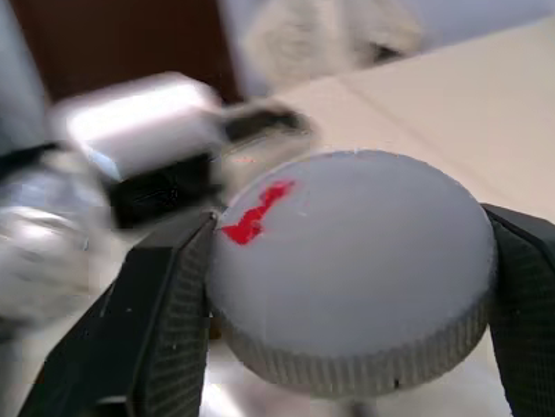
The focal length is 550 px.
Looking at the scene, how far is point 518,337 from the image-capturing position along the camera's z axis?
0.08 metres

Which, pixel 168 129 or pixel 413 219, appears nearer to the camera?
pixel 413 219

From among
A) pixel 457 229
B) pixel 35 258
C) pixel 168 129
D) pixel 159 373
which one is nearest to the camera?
pixel 159 373

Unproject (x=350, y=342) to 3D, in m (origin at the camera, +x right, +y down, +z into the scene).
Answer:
(0.010, 0.019, 0.077)

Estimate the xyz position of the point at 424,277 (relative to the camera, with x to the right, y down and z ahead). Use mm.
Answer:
(23, 11, 83)

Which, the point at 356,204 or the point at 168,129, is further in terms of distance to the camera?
the point at 168,129

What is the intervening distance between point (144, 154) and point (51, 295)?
15.2 cm

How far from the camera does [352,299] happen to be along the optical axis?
8.3 cm

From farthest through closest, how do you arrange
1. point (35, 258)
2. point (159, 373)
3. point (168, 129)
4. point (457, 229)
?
point (35, 258)
point (168, 129)
point (457, 229)
point (159, 373)

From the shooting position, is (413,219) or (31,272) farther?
(31,272)

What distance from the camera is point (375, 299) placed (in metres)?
0.08

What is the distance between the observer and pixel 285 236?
95 millimetres

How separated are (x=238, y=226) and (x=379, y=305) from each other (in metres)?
0.03

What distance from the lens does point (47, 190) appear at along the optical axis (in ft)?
0.89

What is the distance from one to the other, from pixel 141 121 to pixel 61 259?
133mm

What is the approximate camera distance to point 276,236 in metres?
0.10

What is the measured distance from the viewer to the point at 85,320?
0.231ft

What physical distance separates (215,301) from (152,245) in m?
0.01

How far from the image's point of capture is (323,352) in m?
0.08

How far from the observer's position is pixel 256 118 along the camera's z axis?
21.9 cm

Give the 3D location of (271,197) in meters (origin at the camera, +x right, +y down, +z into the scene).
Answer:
(-0.001, -0.002, 0.103)

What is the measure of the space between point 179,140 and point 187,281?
0.299ft
